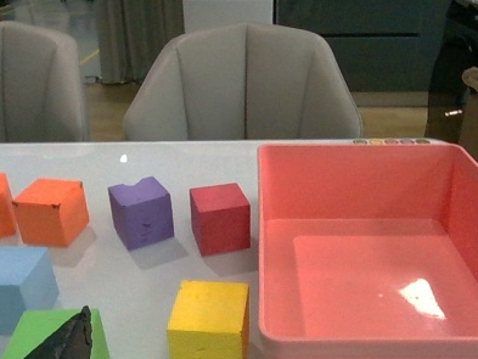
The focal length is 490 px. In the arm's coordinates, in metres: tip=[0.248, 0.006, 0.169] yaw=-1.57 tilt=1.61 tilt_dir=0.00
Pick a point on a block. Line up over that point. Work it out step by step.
Block: at (209, 317)
Where the gripper would land: below the picture
Offset right in the picture ≈ -0.032 m
Offset up in the picture ≈ 0.225 m
Picture right, in the arm's axes = (cos(yaw), sin(yaw)) = (cos(-1.57), sin(-1.57)) = (0.001, -1.000)
Picture up, in the arm's axes = (-sin(yaw), cos(yaw)) = (1.000, 0.001)
Move = offset right · picture right + offset up · picture up = -0.032 · (0.001, -1.000) + 0.225 · (1.000, 0.001) = (0.225, 0.032) m
New position = tip + move = (0.248, 0.006) + (0.225, 0.032) = (0.473, 0.038) m
Length of the move = √(0.225² + 0.032²) = 0.227 m
Lined up to begin with (within 0.02 m)? 0.227 ≥ 0.02, so no
